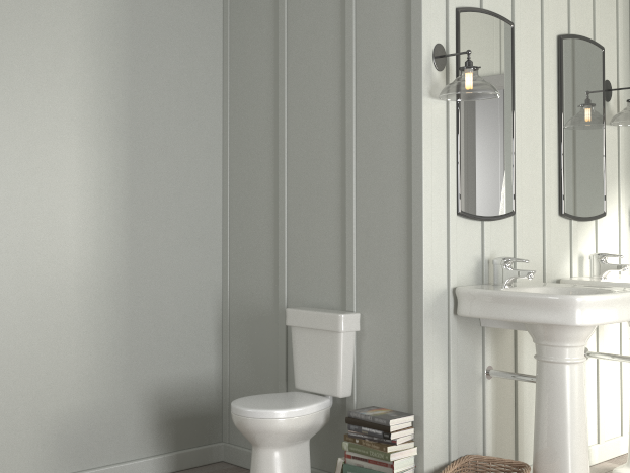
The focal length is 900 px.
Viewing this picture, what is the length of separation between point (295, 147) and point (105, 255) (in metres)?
0.97

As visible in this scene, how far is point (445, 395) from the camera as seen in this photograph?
12.0 feet

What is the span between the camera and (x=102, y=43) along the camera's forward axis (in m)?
3.80

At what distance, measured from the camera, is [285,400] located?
3.65 meters

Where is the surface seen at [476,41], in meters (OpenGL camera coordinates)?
(0.66, 0.81, -3.76)

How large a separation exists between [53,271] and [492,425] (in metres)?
1.94

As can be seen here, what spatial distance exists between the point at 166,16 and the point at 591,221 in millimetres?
2254

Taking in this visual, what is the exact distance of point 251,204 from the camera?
13.7ft

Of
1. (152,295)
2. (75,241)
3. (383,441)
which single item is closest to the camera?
(383,441)

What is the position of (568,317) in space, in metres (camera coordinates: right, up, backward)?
(0.89, -0.28, -3.32)

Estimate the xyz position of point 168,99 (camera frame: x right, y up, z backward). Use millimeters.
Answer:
(-674, 632, -4072)

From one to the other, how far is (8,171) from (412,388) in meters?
1.81

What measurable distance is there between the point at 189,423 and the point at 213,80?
163 cm

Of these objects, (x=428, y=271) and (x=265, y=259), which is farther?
(x=265, y=259)

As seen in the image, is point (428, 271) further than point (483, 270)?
No

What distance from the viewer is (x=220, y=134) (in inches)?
170

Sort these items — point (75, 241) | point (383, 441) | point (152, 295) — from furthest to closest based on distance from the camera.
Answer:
1. point (152, 295)
2. point (75, 241)
3. point (383, 441)

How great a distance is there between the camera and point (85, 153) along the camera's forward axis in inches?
148

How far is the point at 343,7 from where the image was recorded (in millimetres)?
3786

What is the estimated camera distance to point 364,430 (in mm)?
3500

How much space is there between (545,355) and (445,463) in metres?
0.58

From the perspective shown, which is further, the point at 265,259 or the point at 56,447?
the point at 265,259

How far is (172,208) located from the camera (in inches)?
161
